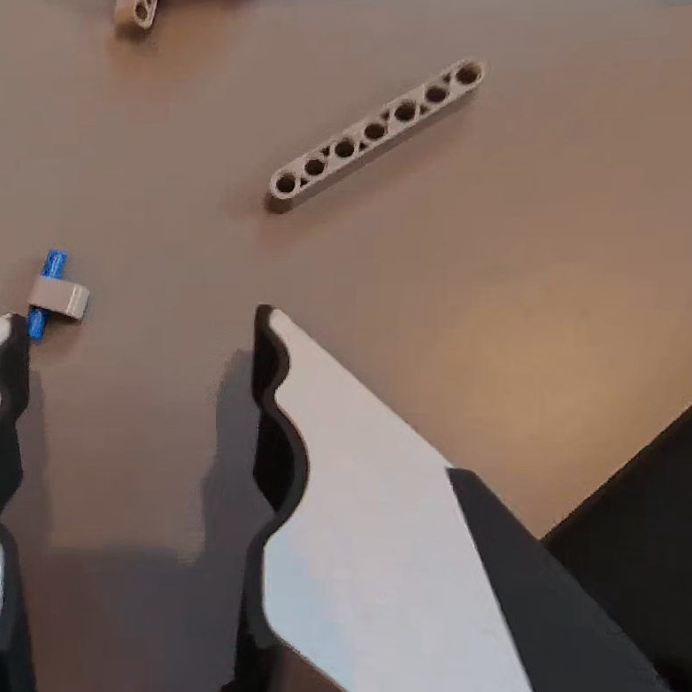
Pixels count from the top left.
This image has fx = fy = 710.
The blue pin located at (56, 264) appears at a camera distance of 6.8 inches.
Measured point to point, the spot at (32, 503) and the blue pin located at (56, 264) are 2.5 inches apart.
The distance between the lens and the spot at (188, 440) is 6.7 inches.
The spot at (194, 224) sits 7.2 inches from the camera.
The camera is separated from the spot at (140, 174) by 7.3 inches.
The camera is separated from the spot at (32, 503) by 6.5 inches.
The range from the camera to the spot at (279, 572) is 3.1 inches.
